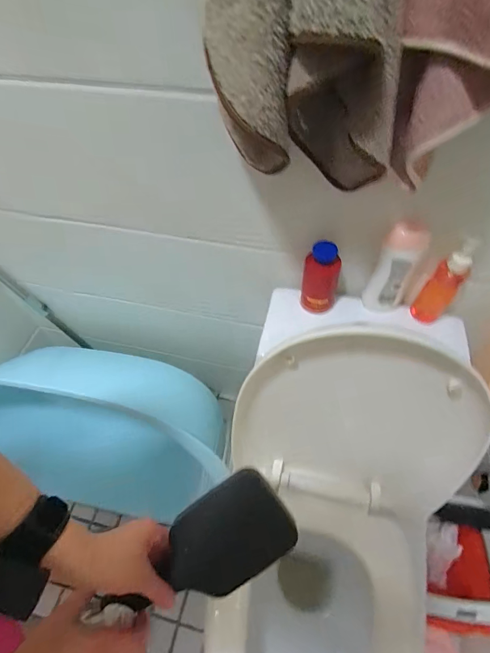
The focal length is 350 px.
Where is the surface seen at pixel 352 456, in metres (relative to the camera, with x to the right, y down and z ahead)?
(0.196, 0.237, 0.632)

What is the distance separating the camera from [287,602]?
2.500ft

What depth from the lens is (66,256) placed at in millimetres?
798

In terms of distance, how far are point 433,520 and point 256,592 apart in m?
0.44

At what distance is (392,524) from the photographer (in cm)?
60.8

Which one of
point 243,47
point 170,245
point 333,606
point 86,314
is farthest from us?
point 86,314

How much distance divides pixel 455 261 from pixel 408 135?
23.6 cm

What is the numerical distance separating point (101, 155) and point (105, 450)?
0.83 meters

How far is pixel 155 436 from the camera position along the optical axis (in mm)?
1064

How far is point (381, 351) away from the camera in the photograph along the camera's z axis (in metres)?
0.43

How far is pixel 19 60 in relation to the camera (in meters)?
0.52

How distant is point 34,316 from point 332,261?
1073 mm

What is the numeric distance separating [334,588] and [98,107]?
1.01 meters

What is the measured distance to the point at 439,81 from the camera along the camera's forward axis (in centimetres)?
29.0

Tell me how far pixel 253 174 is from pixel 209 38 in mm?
200

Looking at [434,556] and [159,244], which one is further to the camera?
[434,556]

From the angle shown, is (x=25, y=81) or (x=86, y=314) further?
(x=86, y=314)

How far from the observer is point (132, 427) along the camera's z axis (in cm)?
105.4

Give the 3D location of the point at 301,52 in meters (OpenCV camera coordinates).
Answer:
(0.042, -0.203, 0.257)

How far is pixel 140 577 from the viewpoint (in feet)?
1.21

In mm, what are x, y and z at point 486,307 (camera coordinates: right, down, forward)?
(408, -32, 586)

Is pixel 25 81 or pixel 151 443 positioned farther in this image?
pixel 151 443

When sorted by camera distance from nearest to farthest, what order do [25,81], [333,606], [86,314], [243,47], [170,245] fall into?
[243,47]
[25,81]
[170,245]
[333,606]
[86,314]
